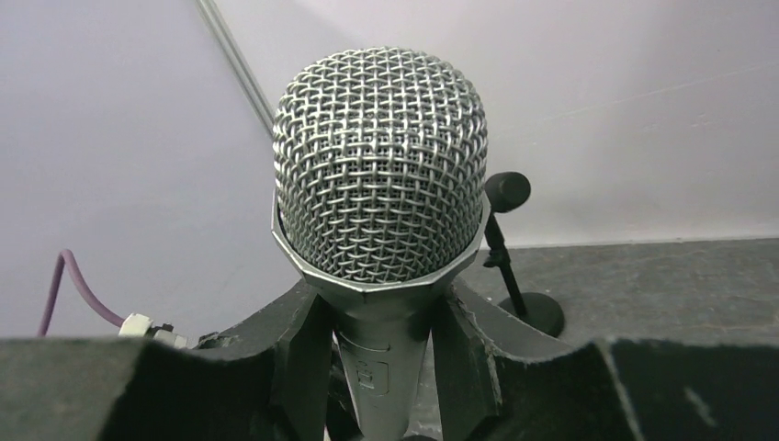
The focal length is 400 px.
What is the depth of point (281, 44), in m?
0.863
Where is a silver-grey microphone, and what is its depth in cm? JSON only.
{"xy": [382, 206], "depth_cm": 7.5}
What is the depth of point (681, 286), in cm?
54.3
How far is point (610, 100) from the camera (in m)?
0.596
